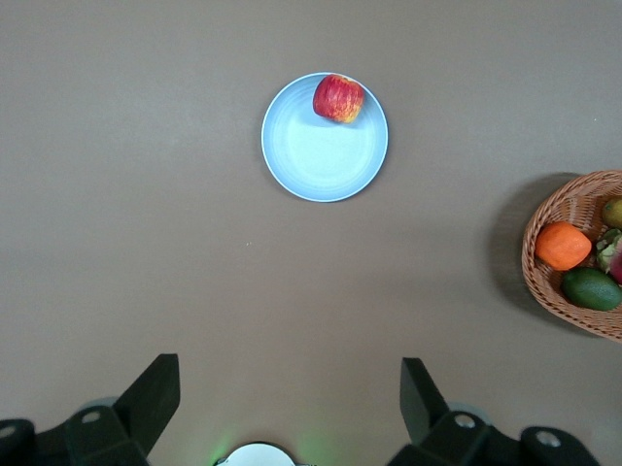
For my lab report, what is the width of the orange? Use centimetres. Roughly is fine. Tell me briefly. I'd put it at 7 centimetres.
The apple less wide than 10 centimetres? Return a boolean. True
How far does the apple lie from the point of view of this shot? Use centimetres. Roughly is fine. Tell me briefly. I'd say 53 centimetres.
